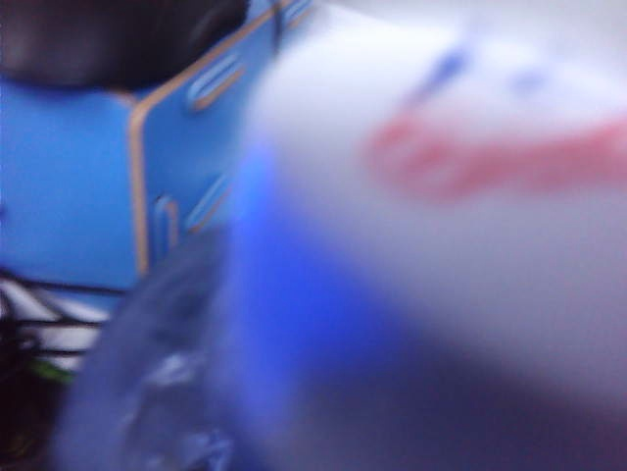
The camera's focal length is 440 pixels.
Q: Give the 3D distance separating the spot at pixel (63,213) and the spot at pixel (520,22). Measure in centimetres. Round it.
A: I get 29 centimetres.
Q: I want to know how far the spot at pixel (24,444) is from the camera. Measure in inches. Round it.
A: Estimated at 7 inches.
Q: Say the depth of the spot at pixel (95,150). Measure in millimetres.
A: About 157 millimetres from the camera.
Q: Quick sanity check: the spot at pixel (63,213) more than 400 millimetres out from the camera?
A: No.
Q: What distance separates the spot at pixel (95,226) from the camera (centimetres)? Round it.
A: Somewhere near 18 centimetres.
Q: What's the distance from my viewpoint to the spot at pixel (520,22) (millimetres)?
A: Somewhere near 296 millimetres.
